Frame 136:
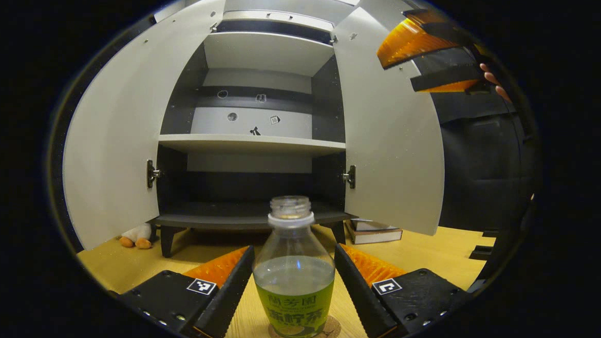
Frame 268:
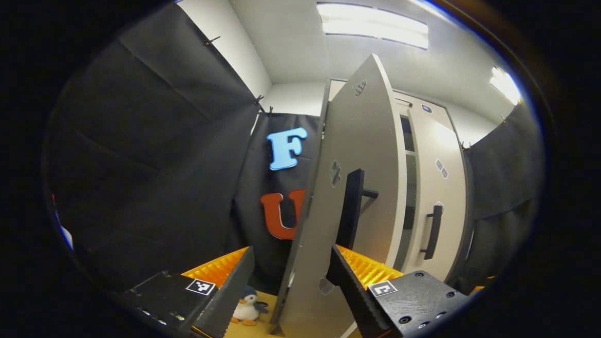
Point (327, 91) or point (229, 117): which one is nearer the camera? point (327, 91)
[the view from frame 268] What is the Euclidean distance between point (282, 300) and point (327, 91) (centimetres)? 75.7
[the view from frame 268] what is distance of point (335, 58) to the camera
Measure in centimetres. 152.0
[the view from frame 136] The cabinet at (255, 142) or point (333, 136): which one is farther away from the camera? point (333, 136)
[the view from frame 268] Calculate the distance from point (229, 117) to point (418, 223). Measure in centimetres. 101.7
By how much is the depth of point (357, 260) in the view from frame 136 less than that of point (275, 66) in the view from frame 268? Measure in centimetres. 160.1
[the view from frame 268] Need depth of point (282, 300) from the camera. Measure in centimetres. 30.1
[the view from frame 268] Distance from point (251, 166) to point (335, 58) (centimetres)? 169.4
